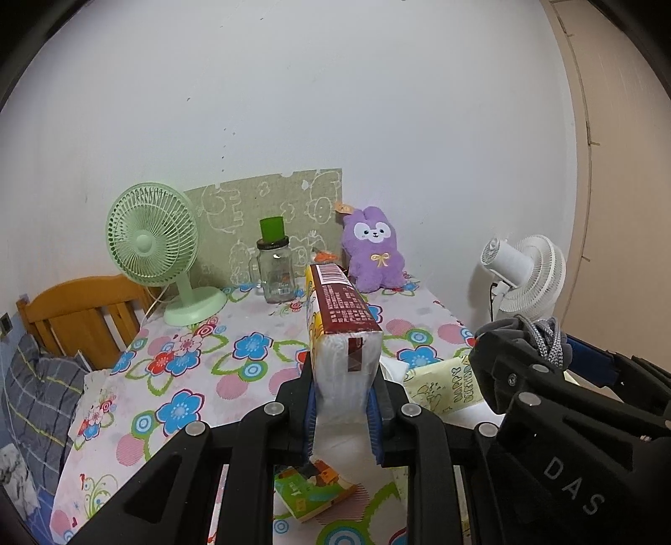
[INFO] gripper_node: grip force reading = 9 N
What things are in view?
Two fans, a glass jar, a purple plush toy, a held package, a table, a wooden headboard
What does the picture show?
A black gripper holds a package in front of a table with a fan, a jar and a purple plush toy against a white wall.
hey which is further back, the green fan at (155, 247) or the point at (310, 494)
The green fan.
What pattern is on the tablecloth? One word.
Floral
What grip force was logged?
9 N
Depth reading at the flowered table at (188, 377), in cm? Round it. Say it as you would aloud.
Thirty-six centimetres.
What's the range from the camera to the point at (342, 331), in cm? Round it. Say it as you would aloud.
Eight centimetres.
